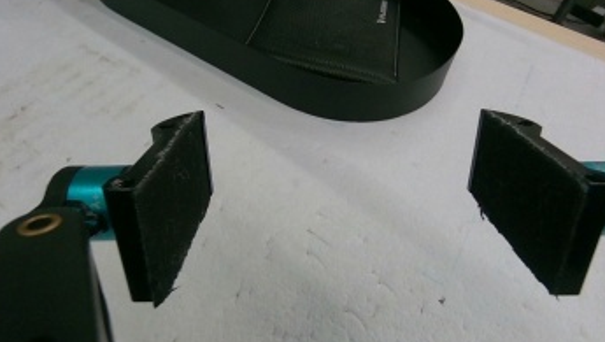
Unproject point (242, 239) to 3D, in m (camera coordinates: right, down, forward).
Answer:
(-0.027, 0.031, 0.174)

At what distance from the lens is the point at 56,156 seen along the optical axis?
19.0cm

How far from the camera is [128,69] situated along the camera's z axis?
9.19 inches

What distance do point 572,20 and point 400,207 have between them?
72.76 inches

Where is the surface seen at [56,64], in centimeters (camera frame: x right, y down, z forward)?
(-14.9, -6.5, 23.0)

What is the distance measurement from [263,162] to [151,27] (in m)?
0.133

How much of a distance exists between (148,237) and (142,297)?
13mm

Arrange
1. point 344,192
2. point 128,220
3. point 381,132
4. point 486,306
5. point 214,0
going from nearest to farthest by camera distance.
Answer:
point 128,220, point 486,306, point 344,192, point 381,132, point 214,0

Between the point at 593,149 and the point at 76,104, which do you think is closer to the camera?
the point at 76,104

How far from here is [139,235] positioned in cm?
7.6

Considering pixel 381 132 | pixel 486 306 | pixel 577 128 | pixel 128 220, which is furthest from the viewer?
pixel 577 128

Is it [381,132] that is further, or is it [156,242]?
[381,132]

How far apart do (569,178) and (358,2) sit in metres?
0.253

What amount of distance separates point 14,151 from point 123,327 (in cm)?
11.0

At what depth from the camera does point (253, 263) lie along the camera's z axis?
0.168m

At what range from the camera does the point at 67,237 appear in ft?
0.211

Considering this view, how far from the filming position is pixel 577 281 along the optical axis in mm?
81

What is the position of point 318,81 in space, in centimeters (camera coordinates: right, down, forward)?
(0.9, -4.9, 20.6)

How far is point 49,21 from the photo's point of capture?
253mm

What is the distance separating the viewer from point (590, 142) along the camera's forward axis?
0.236 m

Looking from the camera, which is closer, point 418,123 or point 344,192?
point 344,192

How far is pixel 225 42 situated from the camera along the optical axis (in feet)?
0.724

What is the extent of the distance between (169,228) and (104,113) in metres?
0.152
